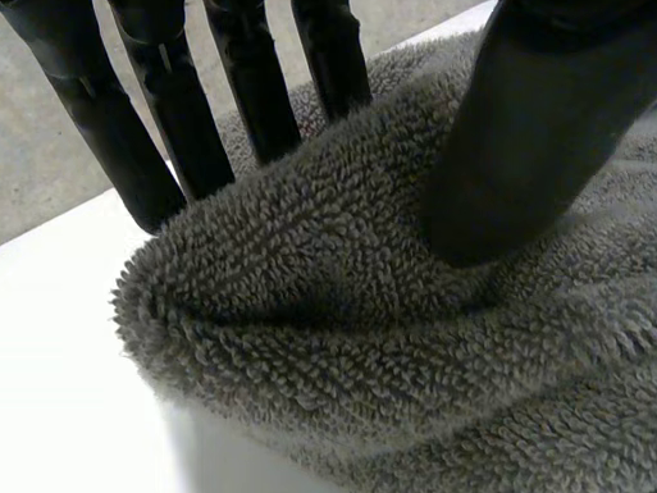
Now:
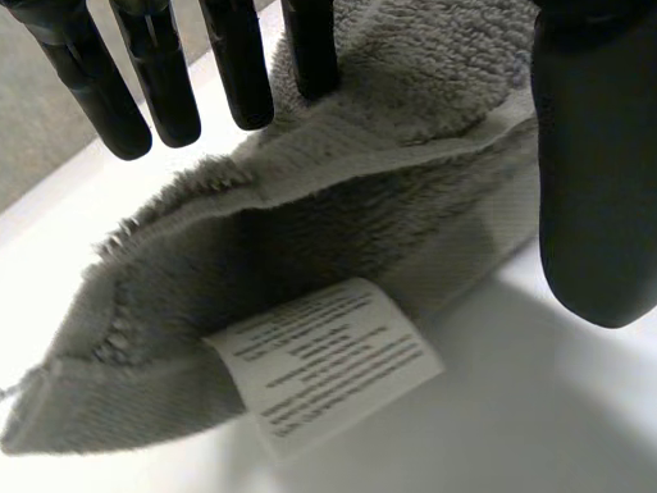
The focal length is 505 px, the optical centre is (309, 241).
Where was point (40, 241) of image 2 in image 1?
out of view
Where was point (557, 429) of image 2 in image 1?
out of view
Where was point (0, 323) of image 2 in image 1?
out of view
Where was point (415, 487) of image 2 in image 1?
out of view
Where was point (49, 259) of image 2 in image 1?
out of view
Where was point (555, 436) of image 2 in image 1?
out of view
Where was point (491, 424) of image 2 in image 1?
out of view
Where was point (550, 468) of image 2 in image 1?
out of view
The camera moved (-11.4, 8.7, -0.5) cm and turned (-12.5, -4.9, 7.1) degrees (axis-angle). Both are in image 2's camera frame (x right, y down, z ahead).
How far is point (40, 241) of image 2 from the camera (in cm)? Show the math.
Match in image 1: out of view, so can't triangulate
Depth by eye ≈ 48.6 cm
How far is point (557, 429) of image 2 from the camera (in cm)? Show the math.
Match in image 1: out of view, so can't triangulate
Depth by eye ≈ 17.1 cm
